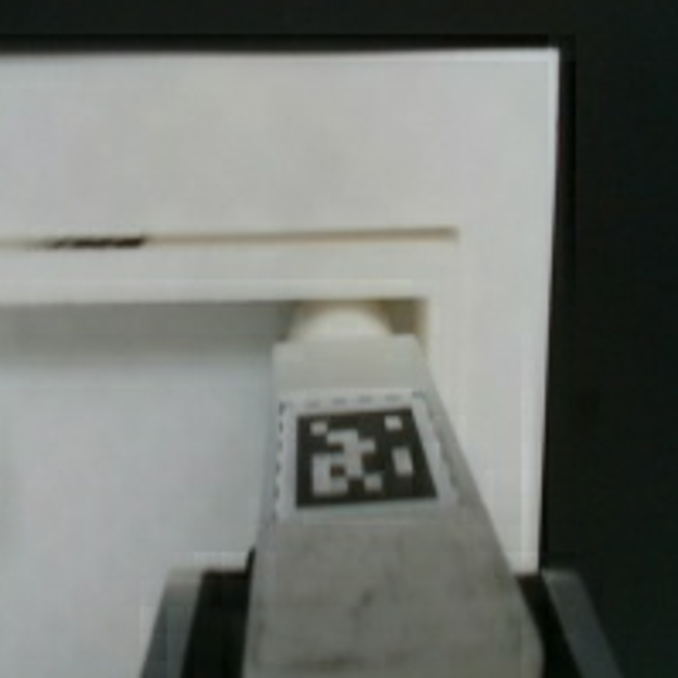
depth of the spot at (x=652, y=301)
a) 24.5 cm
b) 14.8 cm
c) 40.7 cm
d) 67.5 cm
b
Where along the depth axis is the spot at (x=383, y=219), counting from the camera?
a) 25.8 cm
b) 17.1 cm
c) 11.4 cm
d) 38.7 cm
c
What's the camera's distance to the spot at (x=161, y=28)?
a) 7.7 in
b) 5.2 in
b
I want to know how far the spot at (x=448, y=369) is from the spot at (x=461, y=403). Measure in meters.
0.006 m.
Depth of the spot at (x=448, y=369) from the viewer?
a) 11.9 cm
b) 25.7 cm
a
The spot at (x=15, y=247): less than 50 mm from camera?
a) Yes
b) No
b
